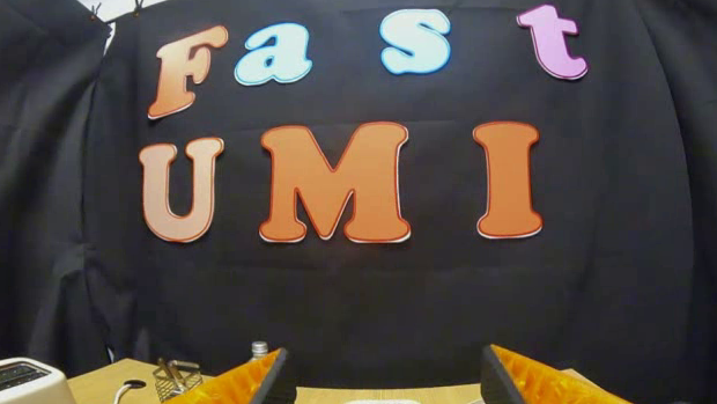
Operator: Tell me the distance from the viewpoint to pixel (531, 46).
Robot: 88.8 centimetres
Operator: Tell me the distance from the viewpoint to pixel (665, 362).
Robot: 68.9 centimetres
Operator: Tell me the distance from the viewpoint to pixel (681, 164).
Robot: 76.6 centimetres
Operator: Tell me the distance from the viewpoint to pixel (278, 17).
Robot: 101.9 centimetres
